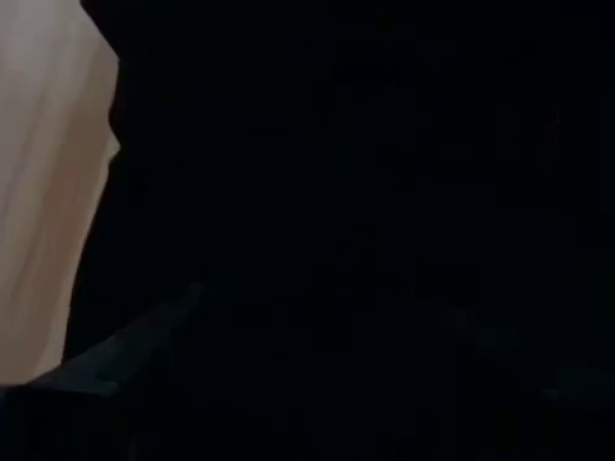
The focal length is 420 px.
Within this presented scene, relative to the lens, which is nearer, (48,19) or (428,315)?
(428,315)

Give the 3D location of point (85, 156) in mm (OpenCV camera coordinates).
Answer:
(-128, -42, 228)

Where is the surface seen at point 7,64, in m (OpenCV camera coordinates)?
(-0.186, -0.103, 0.240)

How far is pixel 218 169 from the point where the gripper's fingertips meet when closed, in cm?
12.1

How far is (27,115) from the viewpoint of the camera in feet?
0.765

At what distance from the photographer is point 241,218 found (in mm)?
207

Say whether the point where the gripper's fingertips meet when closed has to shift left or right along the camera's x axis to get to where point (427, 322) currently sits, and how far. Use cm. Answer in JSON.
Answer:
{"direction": "right", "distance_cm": 2.4}

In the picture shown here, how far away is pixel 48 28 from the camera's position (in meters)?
0.245

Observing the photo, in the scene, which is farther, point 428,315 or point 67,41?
point 67,41

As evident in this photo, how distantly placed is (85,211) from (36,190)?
0.034m

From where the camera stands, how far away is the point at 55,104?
234 millimetres

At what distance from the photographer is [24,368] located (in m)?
0.205

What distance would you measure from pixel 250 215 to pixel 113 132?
0.304ft

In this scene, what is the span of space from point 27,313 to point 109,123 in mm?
114

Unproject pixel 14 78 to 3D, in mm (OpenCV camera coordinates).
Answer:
(-179, -93, 238)

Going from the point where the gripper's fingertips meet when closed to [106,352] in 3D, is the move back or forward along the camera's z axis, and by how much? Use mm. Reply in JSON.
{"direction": "back", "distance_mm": 45}

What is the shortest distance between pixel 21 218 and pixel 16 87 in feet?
0.272

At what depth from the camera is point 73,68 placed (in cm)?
23.9

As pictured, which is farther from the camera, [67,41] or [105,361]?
[67,41]

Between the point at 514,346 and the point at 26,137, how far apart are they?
266 mm

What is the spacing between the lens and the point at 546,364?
69mm

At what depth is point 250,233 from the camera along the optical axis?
0.206 meters

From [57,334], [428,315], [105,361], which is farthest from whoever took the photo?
[57,334]

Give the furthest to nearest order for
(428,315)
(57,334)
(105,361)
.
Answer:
1. (57,334)
2. (428,315)
3. (105,361)

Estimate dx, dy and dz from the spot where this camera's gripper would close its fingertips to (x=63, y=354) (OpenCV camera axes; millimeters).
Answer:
(-129, 45, 96)

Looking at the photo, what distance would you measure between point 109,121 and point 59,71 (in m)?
0.052

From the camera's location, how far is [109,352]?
0.214 ft
